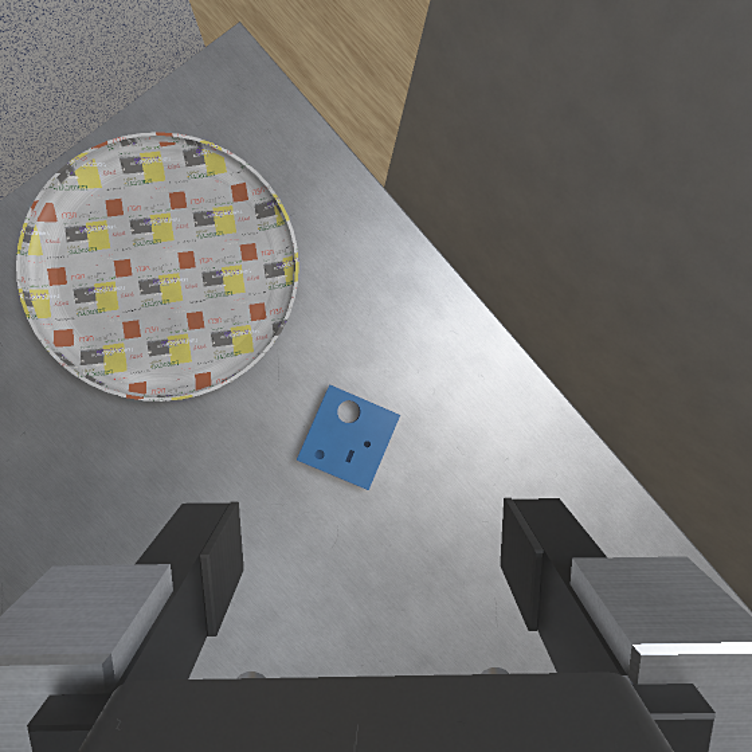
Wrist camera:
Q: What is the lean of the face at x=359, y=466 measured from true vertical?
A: Around 89 degrees
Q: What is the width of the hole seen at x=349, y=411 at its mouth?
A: Around 2.1 centimetres
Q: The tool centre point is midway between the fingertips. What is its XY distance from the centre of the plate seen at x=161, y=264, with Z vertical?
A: Around 23.0 centimetres
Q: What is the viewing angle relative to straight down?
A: Around 6 degrees
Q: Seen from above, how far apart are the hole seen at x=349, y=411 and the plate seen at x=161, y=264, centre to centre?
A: Around 21.6 centimetres
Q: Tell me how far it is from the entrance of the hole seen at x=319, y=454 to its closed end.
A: Around 0.7 centimetres
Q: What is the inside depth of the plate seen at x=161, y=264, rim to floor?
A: Around 1.4 centimetres
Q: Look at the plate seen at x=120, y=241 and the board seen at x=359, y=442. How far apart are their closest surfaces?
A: Around 6.3 centimetres
